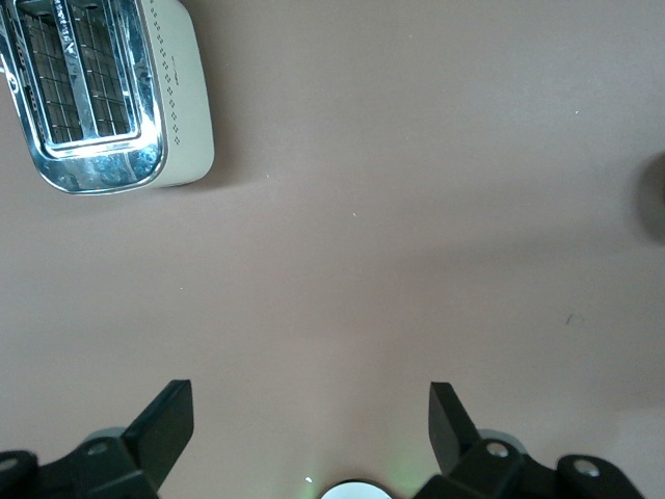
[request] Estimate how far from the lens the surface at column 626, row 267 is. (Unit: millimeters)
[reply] About 604 millimeters.
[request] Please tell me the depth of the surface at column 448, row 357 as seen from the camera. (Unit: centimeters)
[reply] About 64.8 centimeters.
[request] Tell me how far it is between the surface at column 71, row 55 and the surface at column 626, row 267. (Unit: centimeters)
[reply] About 77.7 centimeters.
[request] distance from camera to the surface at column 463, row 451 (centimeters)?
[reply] About 11.3 centimeters.
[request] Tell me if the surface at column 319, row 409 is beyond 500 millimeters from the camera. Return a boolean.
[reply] True
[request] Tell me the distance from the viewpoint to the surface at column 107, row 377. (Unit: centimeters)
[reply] About 68.3 centimeters.
